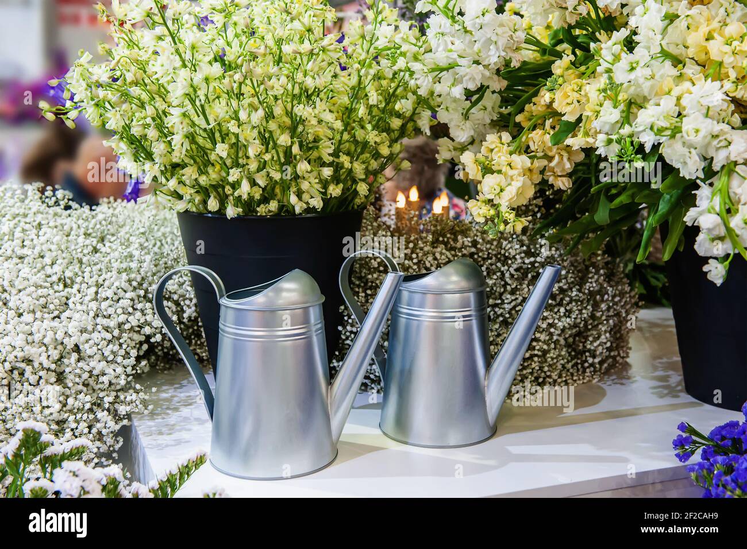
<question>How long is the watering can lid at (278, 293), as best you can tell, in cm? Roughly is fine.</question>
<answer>11 cm</answer>
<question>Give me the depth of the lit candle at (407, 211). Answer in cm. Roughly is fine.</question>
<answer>140 cm</answer>
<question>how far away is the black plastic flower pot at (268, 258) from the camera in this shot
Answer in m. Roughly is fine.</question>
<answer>1.21 m</answer>
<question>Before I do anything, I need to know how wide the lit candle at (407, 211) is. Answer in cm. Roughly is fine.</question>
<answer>3 cm</answer>
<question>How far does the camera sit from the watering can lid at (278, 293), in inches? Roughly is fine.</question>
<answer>43 in</answer>
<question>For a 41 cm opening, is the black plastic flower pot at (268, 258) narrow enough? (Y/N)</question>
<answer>Y</answer>
